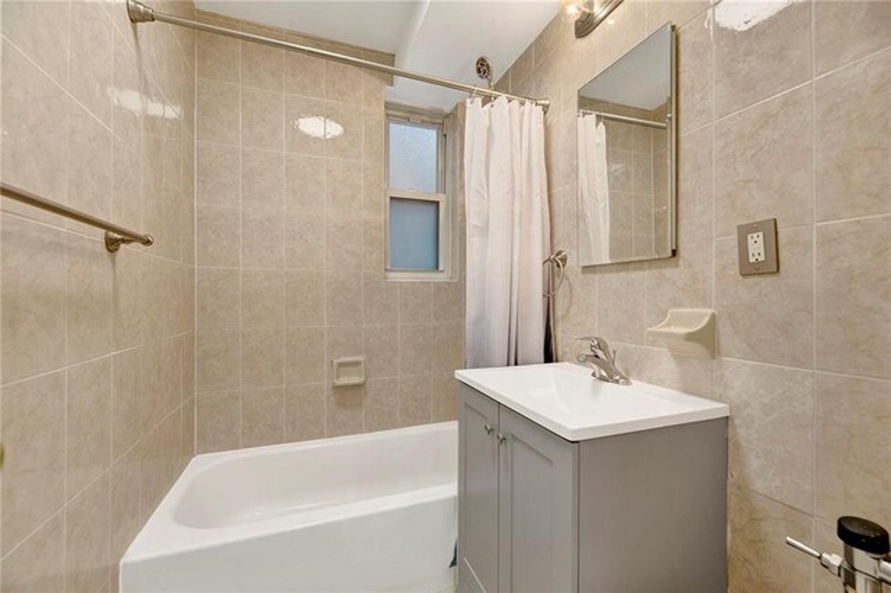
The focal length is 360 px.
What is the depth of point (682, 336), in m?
1.02
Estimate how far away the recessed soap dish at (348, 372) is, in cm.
205.3
